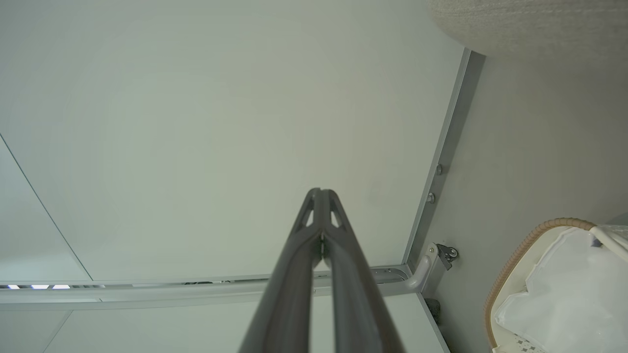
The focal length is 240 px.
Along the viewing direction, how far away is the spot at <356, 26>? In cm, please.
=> about 52.3 centimetres
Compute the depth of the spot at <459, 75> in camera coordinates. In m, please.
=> about 0.590 metres
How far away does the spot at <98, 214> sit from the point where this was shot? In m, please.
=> about 0.692 metres
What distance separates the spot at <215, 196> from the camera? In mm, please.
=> about 700 millimetres
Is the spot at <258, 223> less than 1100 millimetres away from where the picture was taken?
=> yes
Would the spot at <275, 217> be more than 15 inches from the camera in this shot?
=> yes
